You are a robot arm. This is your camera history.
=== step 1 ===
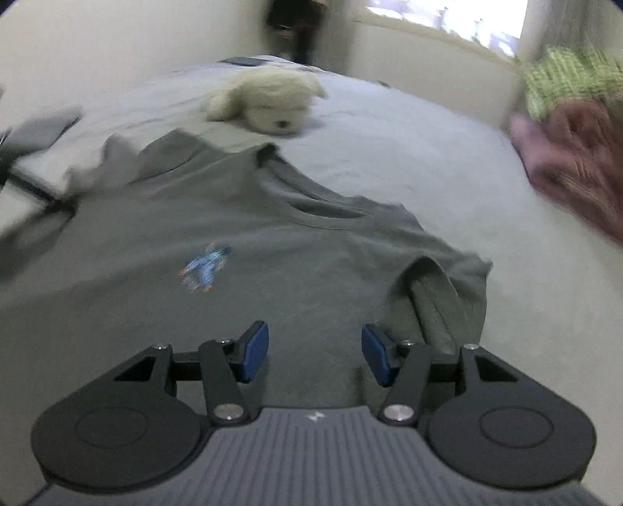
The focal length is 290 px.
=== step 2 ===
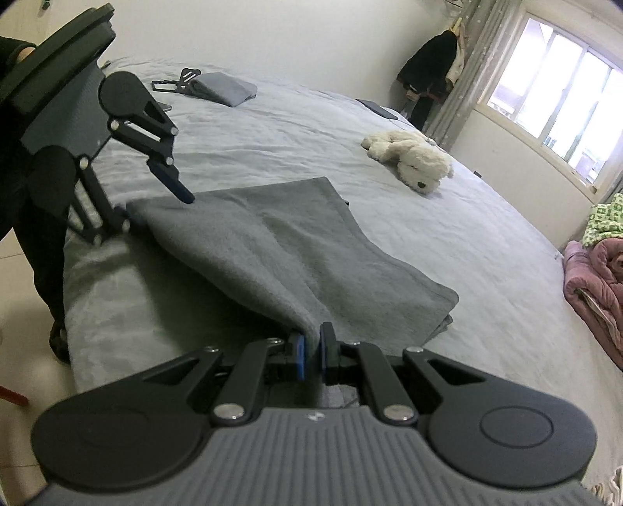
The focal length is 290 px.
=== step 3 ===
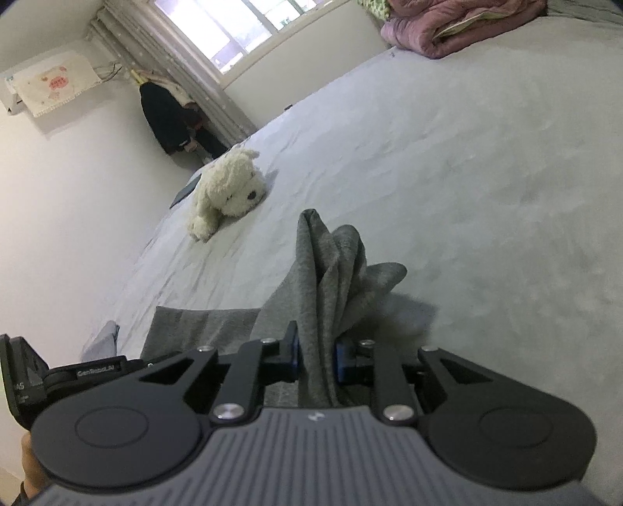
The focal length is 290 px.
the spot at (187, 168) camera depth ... 2.283 meters
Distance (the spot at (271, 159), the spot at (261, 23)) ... 2.198 meters
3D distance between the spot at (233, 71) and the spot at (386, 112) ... 2.369 meters
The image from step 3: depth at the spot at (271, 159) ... 0.748 meters
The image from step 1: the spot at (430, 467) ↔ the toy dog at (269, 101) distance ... 0.535 meters
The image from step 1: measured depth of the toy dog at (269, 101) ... 0.456 meters
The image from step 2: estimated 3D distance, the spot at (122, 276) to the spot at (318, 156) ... 0.444 meters
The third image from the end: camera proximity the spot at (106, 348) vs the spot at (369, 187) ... the spot at (106, 348)
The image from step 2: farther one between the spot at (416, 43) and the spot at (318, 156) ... the spot at (416, 43)
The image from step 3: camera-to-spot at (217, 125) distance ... 2.301 meters
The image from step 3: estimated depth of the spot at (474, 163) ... 0.251 meters
